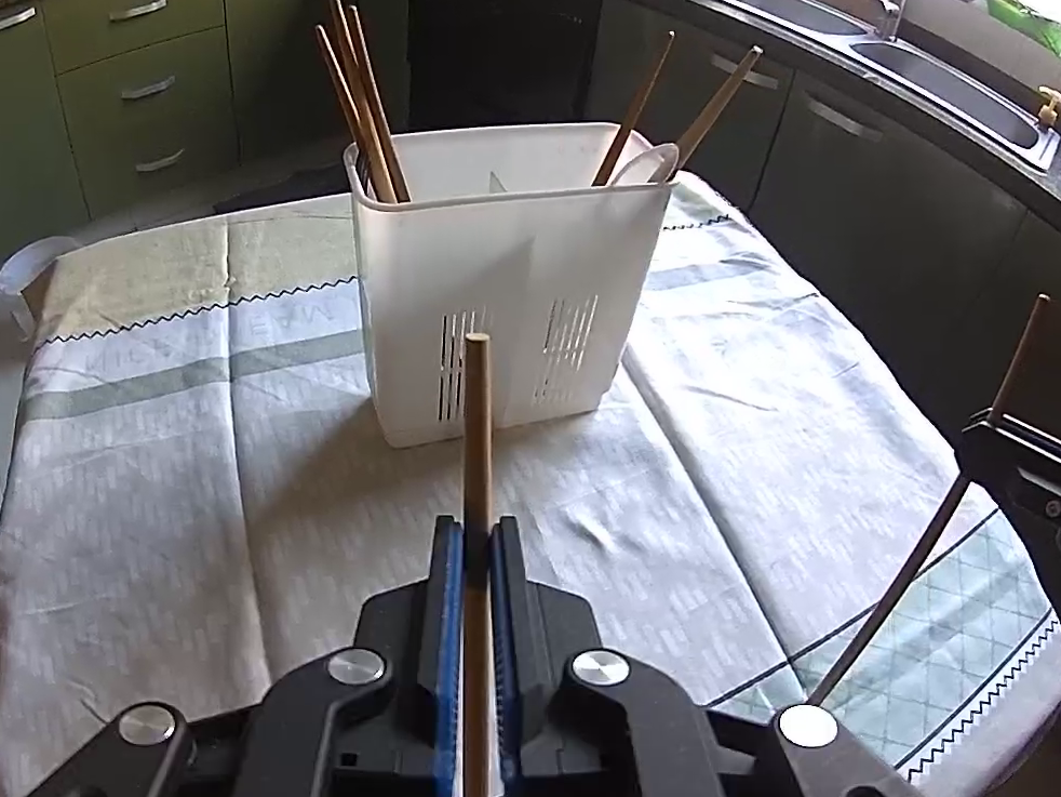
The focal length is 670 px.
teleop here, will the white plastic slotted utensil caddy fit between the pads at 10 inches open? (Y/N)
Y
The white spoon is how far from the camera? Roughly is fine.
11 inches
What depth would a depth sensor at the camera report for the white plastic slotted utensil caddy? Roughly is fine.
12 inches
